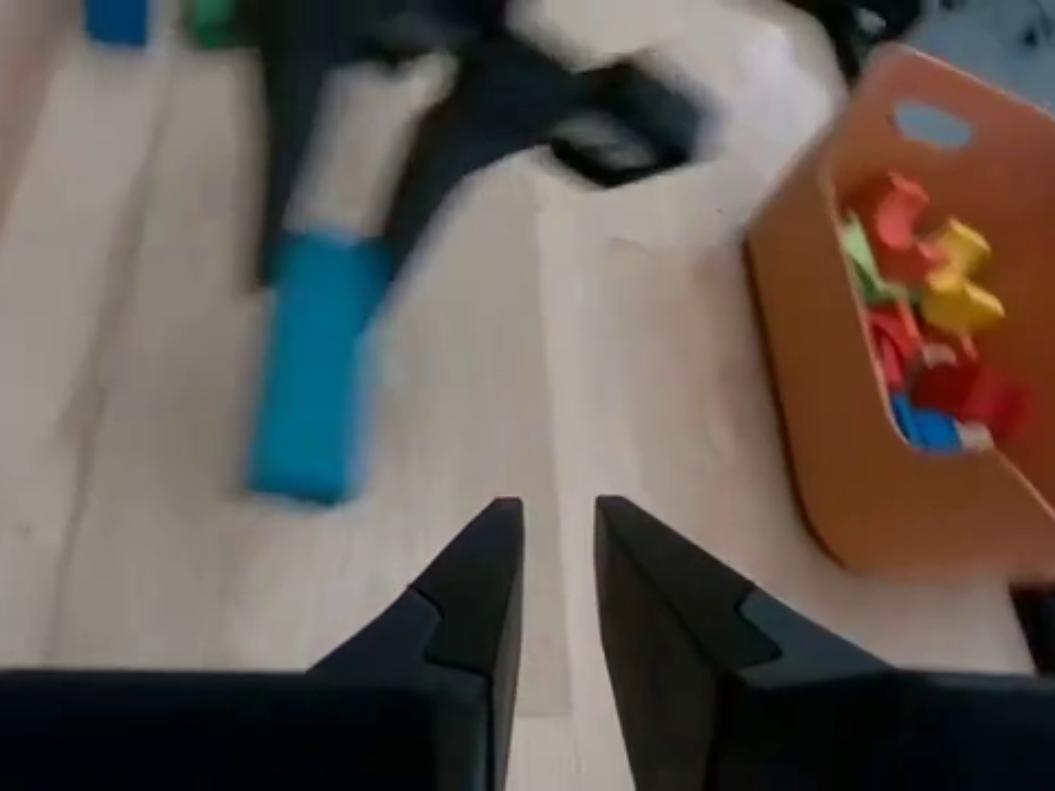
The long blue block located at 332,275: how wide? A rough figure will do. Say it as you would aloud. Twenty-four millimetres
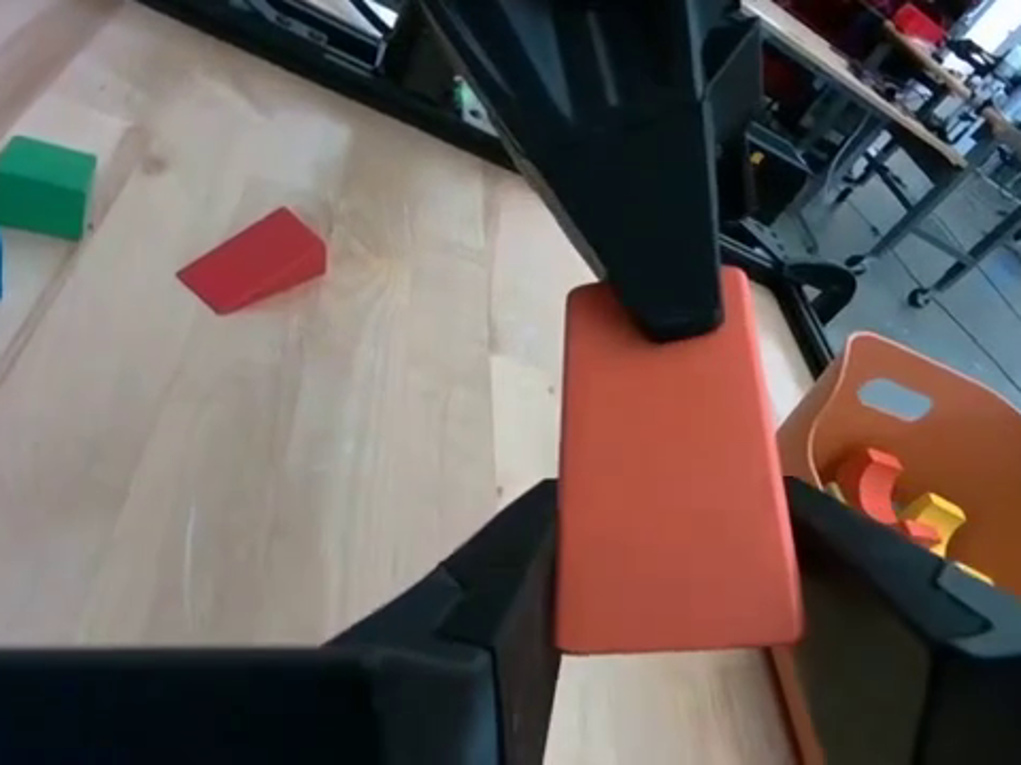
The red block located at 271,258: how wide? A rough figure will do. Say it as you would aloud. Thirty-three millimetres
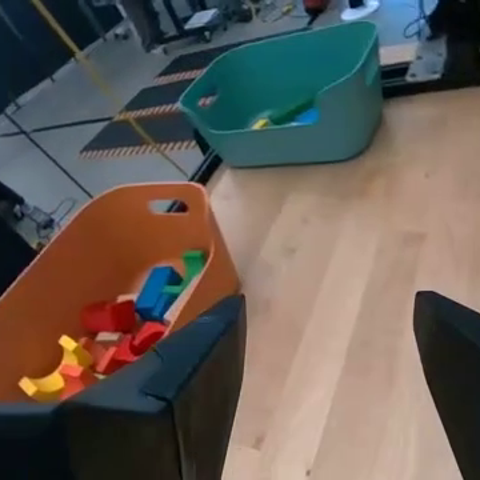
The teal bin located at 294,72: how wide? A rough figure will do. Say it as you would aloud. Two hundred sixty millimetres
